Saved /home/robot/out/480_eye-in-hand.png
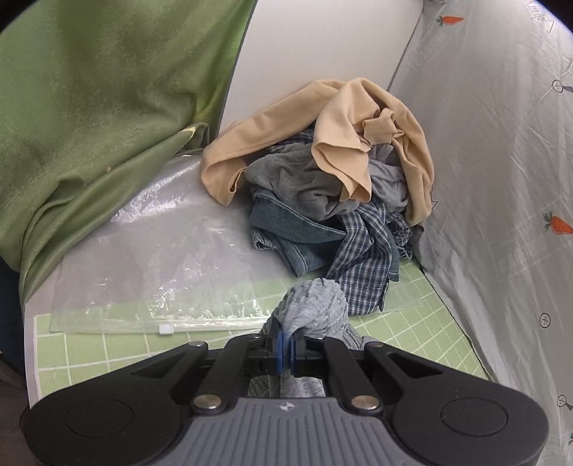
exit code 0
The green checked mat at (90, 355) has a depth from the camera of 20.4cm.
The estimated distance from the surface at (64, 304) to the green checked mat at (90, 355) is 6.9cm.
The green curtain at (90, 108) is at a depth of 28.4cm.
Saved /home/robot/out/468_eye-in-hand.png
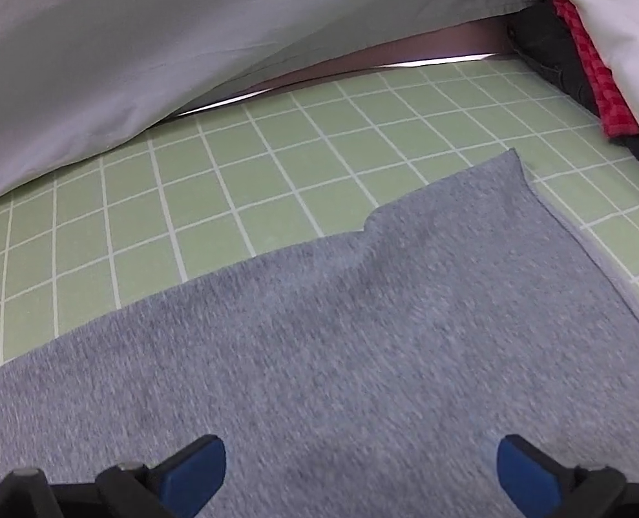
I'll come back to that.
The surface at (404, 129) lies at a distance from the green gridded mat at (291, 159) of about 8.6cm.
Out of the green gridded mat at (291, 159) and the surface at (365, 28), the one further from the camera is the surface at (365, 28).
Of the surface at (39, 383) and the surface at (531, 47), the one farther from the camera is the surface at (531, 47).
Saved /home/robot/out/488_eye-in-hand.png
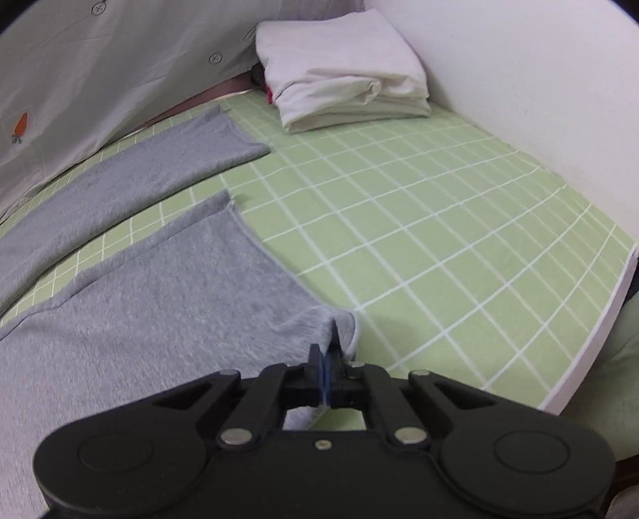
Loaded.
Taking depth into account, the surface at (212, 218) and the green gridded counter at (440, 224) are 21.0cm apart.
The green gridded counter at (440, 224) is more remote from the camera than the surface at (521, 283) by 4.3cm.
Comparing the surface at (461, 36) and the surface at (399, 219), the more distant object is the surface at (461, 36).
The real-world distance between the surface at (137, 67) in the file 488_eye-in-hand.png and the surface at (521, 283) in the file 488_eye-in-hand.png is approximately 66.5cm.
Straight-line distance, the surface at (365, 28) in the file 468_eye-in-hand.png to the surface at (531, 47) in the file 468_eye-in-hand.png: 15.8cm.
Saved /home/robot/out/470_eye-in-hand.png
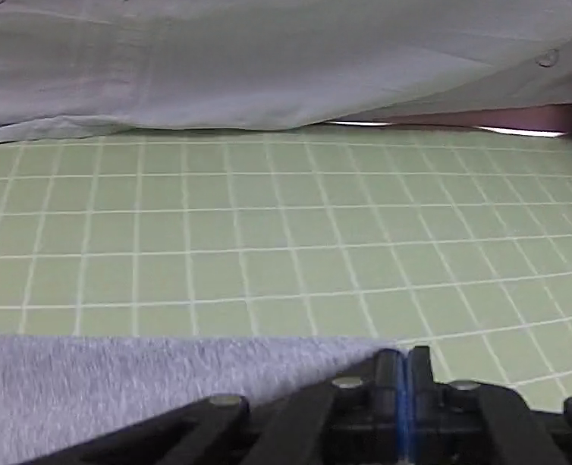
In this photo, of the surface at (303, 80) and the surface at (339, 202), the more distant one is the surface at (303, 80).
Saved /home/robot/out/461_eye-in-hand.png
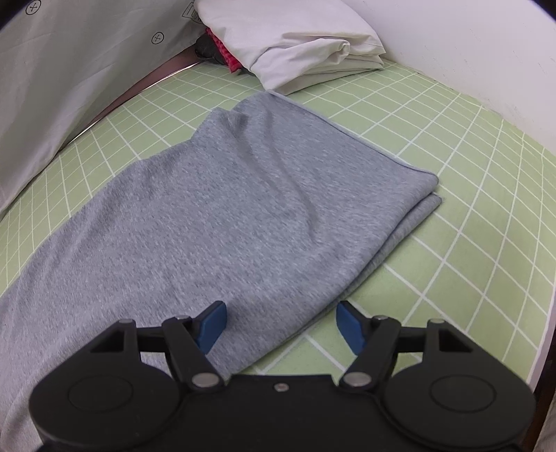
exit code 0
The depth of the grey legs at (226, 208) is 21.3cm.
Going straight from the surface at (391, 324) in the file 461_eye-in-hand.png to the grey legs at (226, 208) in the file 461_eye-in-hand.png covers 16.5cm.
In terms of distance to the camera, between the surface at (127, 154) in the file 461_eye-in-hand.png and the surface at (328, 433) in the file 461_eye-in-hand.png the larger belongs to the surface at (127, 154) in the file 461_eye-in-hand.png.
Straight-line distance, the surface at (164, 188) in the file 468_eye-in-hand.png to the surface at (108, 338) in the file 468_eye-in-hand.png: 11.8cm.
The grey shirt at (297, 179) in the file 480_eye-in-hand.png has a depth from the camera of 36.4cm.
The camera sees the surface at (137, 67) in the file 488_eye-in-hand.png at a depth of 36.4cm.
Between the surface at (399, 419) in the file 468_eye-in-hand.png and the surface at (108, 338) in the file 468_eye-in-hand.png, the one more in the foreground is the surface at (399, 419) in the file 468_eye-in-hand.png.
